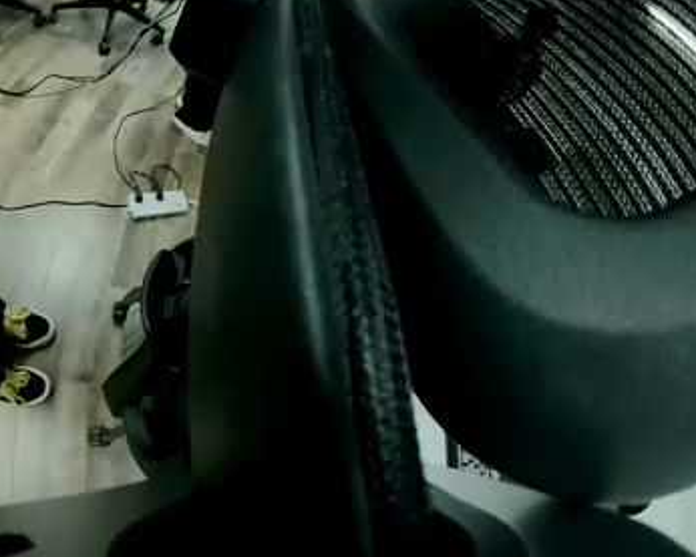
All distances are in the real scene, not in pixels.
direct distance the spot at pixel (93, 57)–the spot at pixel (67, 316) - 130.8 centimeters
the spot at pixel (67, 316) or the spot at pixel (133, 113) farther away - The spot at pixel (133, 113)
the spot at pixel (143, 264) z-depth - 94.1 centimeters
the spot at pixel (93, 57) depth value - 101.8 centimeters
